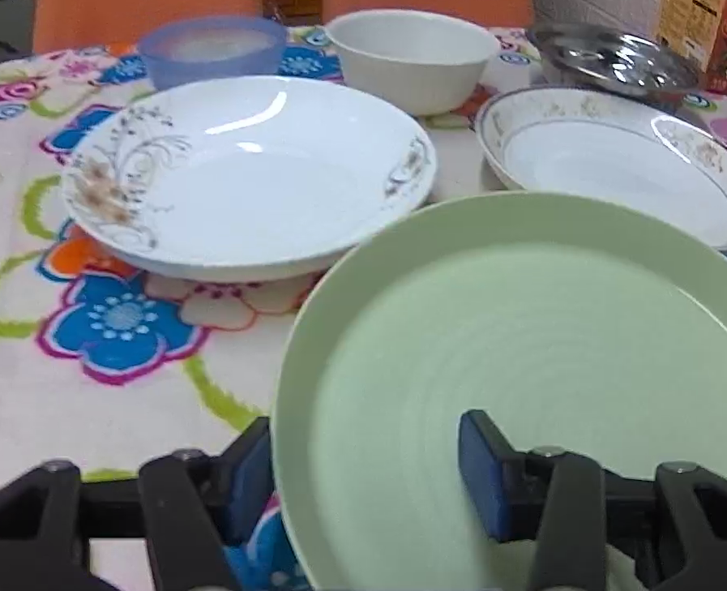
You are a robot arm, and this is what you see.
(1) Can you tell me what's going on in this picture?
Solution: Several plates and bowls are set out on a colourful flowered tablecloth, with dark gripper fingers reaching in at the bottom.
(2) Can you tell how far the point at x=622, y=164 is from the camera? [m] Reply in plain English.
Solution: The point at x=622, y=164 sits about 0.351 meters away.
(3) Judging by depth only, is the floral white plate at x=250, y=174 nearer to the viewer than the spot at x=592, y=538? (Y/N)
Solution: N
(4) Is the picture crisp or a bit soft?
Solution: A bit soft
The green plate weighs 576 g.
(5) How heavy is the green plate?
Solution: The green plate weighs 576 g.
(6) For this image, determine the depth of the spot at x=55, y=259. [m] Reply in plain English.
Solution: Looks like 0.255 meters.
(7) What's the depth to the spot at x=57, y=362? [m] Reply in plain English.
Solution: The depth is 0.210 meters.
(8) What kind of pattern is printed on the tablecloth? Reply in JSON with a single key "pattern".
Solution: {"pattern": "floral"}
